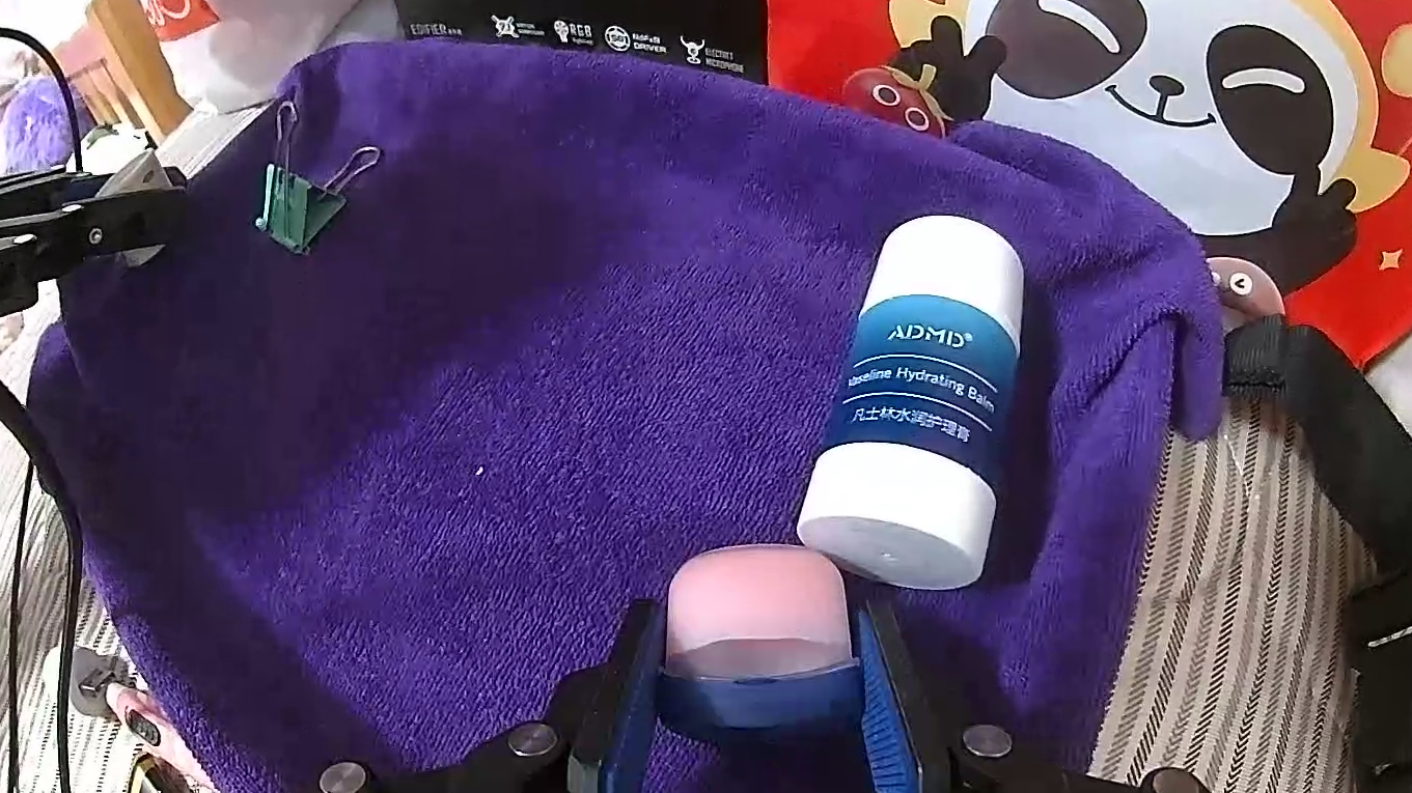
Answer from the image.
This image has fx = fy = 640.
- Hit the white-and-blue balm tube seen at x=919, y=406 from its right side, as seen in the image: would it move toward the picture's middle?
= yes
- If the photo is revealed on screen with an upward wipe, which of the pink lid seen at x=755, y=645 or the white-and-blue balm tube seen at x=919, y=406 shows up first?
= the pink lid
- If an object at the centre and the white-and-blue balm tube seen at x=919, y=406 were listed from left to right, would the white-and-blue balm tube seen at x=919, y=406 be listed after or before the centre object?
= after
